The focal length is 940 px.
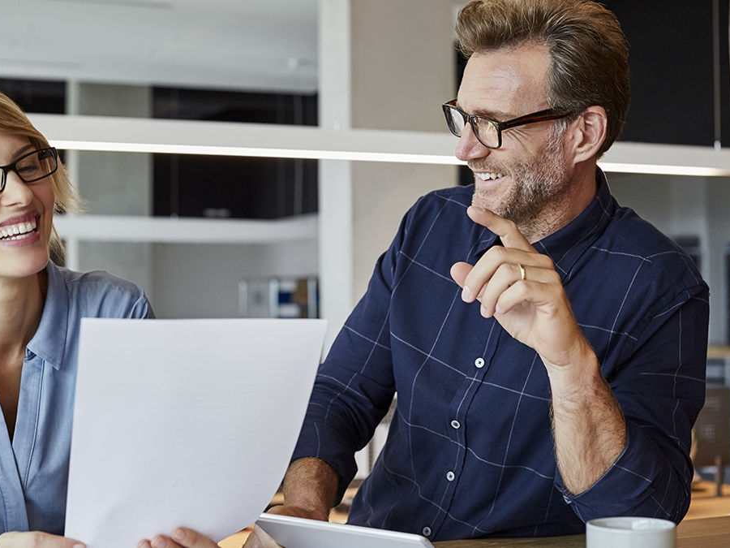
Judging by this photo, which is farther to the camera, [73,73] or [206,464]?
[73,73]

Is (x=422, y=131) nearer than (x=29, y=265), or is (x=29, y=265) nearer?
(x=29, y=265)

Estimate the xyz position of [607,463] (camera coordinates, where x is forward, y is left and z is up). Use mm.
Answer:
(1147, -294, -230)

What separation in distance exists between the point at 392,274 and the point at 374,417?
0.24 m

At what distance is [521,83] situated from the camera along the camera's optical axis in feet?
4.57

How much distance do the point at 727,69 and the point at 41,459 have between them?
16.3ft

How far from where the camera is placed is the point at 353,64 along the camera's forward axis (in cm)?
431

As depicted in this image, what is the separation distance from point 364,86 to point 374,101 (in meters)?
0.08

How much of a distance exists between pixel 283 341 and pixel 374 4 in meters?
3.69

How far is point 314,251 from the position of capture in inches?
373

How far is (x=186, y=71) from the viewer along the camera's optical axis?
6854 mm

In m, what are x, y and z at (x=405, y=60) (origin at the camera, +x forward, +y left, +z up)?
(4.41, -0.19, 1.00)

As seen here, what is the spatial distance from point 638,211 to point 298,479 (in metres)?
8.04

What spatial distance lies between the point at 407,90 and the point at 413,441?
3142mm

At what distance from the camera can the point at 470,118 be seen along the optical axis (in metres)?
1.38

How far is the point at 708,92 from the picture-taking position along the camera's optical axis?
525cm

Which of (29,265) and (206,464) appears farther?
(29,265)

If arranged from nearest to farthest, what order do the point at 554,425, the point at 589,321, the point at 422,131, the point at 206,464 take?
the point at 206,464
the point at 554,425
the point at 589,321
the point at 422,131

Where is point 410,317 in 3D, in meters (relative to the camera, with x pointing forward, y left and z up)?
(1.51, -0.07, -0.07)

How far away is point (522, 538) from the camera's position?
1.27 m

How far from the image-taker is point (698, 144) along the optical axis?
5.29m

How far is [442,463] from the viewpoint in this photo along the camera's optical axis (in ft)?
4.66

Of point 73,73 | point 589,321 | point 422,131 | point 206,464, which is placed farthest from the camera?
point 73,73
